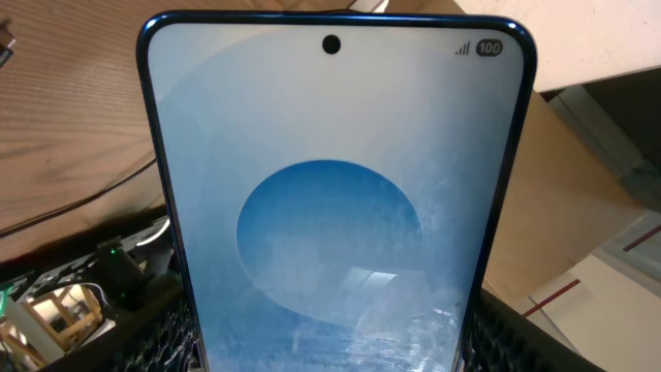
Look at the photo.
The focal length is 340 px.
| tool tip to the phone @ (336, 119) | 5.6 cm. |
